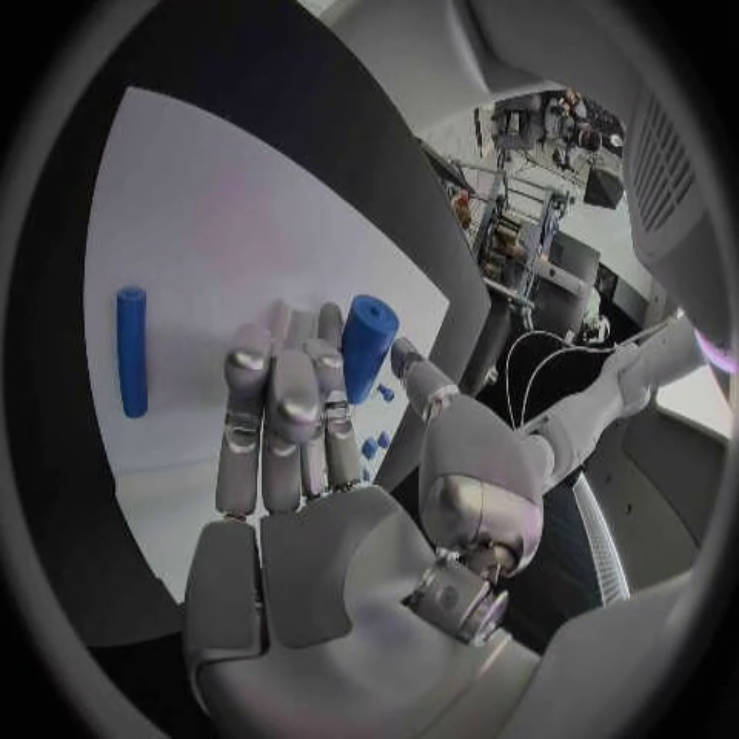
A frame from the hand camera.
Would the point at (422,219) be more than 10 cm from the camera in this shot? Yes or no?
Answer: Yes.
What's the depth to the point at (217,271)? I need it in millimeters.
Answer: 88 mm.
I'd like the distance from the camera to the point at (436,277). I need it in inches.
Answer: 10.1 in.
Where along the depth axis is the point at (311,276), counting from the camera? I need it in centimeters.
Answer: 13.0 cm.
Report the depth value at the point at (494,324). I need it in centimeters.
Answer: 116.2 cm.
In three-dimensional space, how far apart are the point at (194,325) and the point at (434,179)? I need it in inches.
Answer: 9.1 in.
